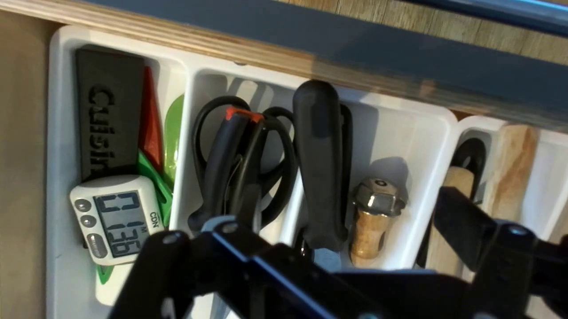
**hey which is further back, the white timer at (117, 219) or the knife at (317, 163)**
The white timer

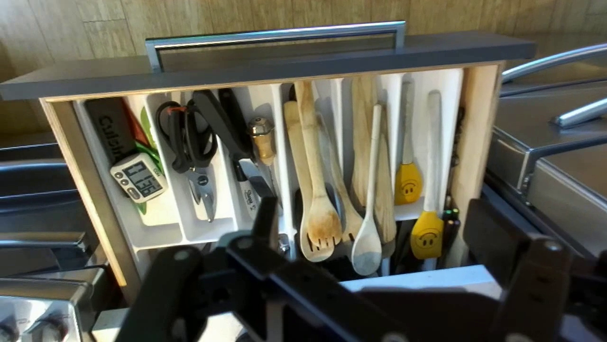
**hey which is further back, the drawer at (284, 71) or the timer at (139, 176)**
The timer

